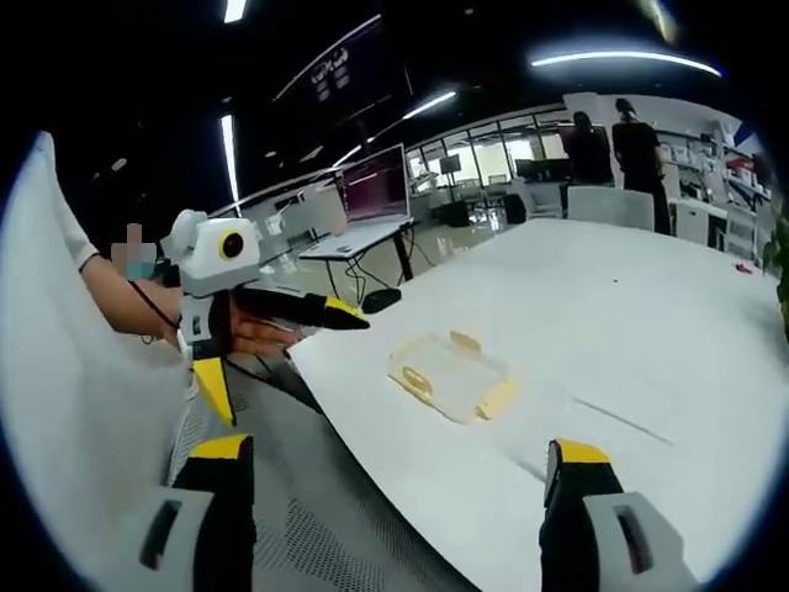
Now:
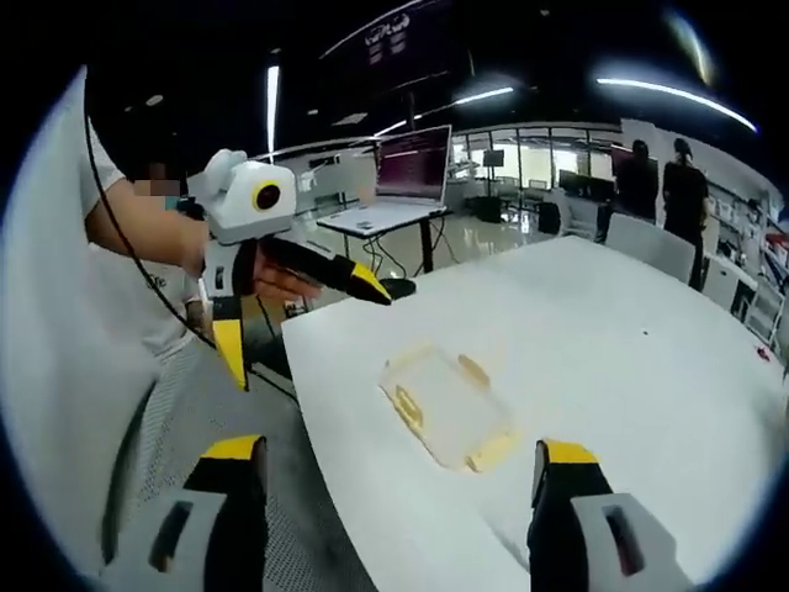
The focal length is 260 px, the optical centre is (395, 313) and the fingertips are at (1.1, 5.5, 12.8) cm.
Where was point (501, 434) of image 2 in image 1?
[501, 382]
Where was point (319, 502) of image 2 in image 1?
[361, 486]
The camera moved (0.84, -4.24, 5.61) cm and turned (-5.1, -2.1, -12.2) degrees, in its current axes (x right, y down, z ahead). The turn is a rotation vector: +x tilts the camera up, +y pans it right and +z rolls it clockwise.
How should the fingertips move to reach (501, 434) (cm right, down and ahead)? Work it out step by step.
Same point in image 1: (501, 382)
Lens distortion: too large to triangulate
Depth ≈ 25.3 cm
Right of the camera ≈ 11.9 cm
Down from the camera ≈ 13.6 cm
Offset = (right, down, depth) − fingertips = (11.9, 13.6, 25.3) − (1.1, 5.5, 12.8) = (10.8, 8.1, 12.5) cm
If I closed now, would that point be between the fingertips? no
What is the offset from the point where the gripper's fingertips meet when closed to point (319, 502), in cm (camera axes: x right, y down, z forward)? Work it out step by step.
Same point in image 1: (361, 486)
Lens distortion: too large to triangulate
Depth ≈ 21.4 cm
Right of the camera ≈ -8.0 cm
Down from the camera ≈ 20.1 cm
Offset = (right, down, depth) − fingertips = (-8.0, 20.1, 21.4) − (1.1, 5.5, 12.8) = (-9.1, 14.6, 8.6) cm
If I closed now, would that point be between the fingertips? no
